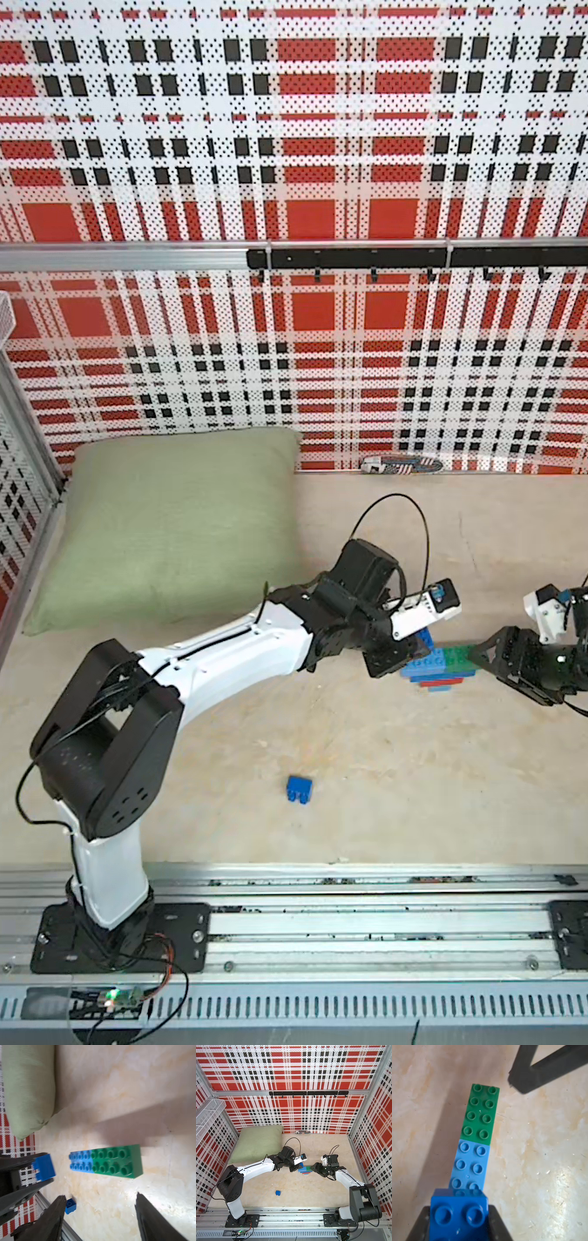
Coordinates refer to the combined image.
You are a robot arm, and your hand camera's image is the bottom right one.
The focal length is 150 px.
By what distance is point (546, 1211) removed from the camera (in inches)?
8.74

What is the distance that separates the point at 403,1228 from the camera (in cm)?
19.1

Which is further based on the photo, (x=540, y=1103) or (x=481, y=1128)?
(x=540, y=1103)

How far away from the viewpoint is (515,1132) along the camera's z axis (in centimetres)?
24.5

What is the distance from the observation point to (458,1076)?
0.26m

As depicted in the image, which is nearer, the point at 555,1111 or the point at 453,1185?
the point at 453,1185

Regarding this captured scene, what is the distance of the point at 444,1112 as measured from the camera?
0.24m

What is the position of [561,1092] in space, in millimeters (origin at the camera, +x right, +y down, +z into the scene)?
(112, -78, 271)

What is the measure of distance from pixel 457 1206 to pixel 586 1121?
0.25 meters

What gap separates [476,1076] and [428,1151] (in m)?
0.15

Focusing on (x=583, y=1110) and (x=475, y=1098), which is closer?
(x=475, y=1098)

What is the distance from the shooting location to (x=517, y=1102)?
25.8 cm

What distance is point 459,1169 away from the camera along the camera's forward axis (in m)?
0.14

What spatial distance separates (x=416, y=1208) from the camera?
0.654ft

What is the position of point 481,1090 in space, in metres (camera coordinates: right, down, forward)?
(-0.010, -0.055, 0.166)

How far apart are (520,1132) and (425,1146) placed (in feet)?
0.48

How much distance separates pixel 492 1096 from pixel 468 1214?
0.396 feet
